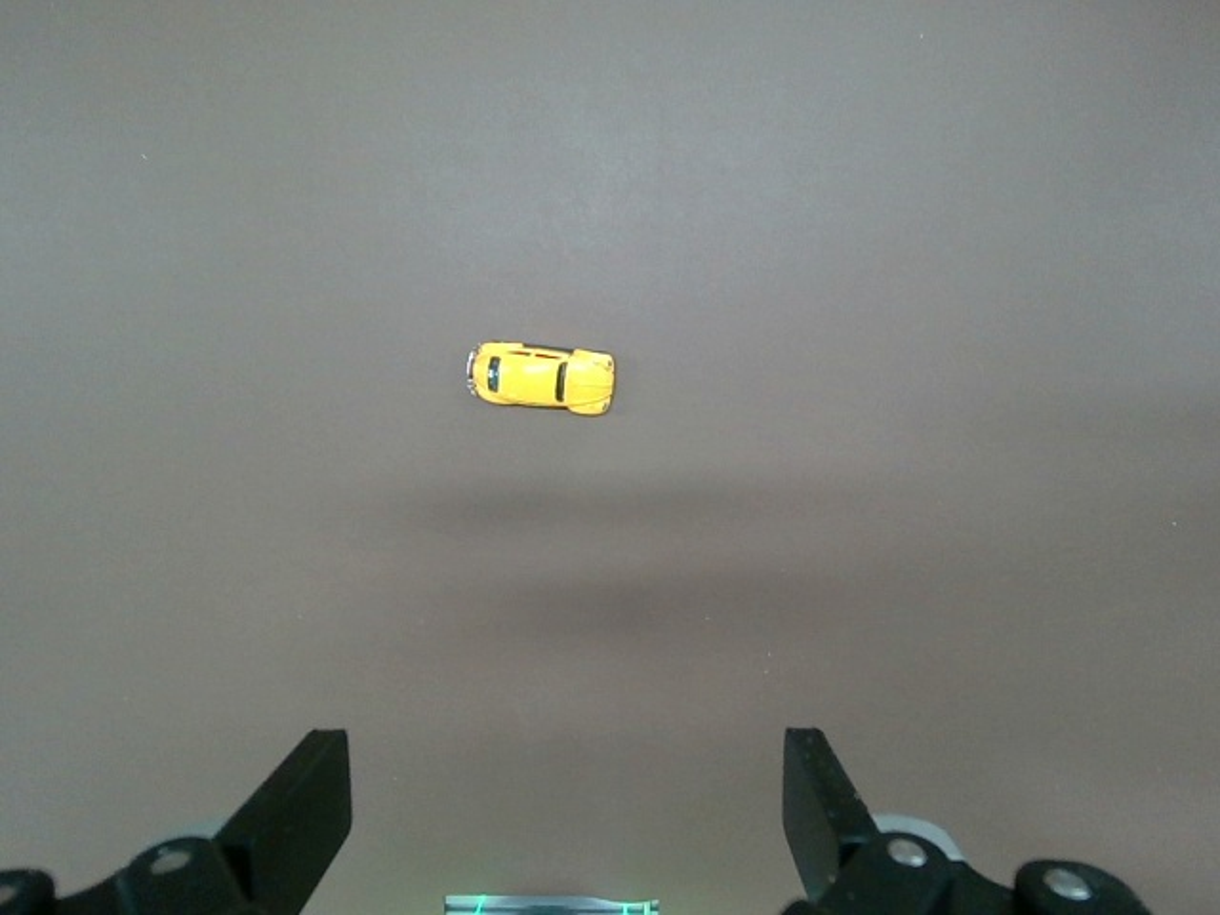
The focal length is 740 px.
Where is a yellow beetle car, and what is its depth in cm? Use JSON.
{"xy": [506, 372], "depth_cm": 53.5}
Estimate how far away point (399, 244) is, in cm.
55.1
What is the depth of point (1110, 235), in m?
0.541
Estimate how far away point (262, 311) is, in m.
0.563
